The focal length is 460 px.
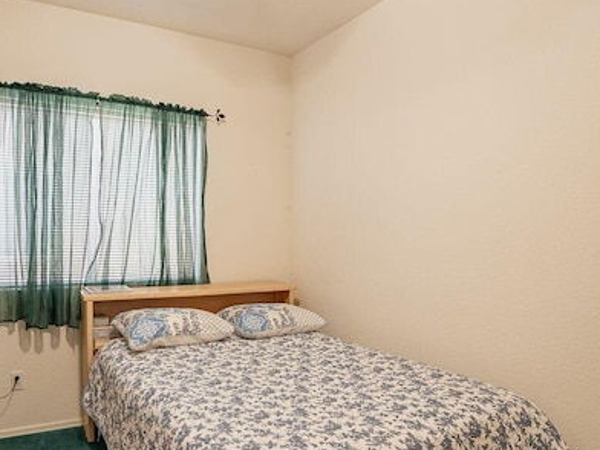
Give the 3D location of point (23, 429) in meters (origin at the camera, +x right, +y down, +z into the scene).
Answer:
(-1.75, 1.29, 2.76)

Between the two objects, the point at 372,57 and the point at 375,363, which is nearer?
the point at 375,363

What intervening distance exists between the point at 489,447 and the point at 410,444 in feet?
1.25

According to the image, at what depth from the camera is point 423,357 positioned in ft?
8.81

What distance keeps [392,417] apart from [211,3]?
2575 millimetres

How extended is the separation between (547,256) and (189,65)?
103 inches

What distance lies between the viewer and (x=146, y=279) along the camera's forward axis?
316 cm

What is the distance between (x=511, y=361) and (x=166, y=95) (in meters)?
2.70

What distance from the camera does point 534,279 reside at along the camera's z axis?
7.18ft

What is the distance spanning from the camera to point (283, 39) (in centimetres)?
352

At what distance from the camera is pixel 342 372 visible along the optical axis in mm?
2287

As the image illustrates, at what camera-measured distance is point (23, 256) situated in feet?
8.91

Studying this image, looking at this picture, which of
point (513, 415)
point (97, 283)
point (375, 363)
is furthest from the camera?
point (97, 283)

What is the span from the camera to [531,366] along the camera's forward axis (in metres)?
2.18

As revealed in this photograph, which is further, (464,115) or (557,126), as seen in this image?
(464,115)

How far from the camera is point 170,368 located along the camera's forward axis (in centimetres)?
222

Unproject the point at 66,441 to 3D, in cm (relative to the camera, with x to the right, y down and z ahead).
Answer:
(-143, 133, 270)

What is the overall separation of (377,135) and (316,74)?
89 cm

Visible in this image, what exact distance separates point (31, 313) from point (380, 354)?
2106 millimetres

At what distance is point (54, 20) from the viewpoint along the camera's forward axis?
2.88 metres

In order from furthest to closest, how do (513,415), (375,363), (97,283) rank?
(97,283) → (375,363) → (513,415)

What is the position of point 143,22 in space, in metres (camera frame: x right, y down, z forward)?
(-1.10, -1.41, 3.16)

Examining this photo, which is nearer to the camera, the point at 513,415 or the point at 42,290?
the point at 513,415
